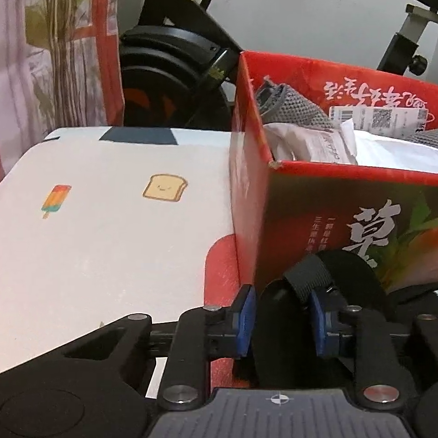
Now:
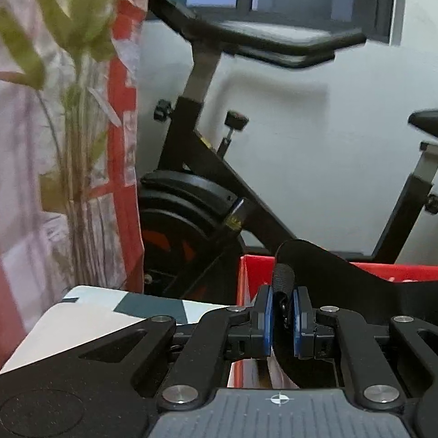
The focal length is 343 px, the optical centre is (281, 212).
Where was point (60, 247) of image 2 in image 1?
[43, 84]
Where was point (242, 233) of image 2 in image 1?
[224, 84]
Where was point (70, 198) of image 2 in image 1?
[54, 35]
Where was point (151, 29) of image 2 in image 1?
out of view
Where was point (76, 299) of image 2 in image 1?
[57, 138]
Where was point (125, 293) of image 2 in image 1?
[108, 128]
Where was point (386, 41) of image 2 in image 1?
out of view
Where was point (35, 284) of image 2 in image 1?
[15, 120]
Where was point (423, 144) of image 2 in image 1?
[409, 6]
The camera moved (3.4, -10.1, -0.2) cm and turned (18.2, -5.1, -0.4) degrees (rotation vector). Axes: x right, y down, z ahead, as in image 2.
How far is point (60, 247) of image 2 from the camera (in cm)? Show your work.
Match in image 1: (43, 84)
Lens distortion: too large to triangulate
Estimated depth ≈ 41.8 cm
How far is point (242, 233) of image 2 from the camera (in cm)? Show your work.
Match in image 1: (224, 84)
Lens distortion: too large to triangulate
Estimated depth ≈ 89.1 cm
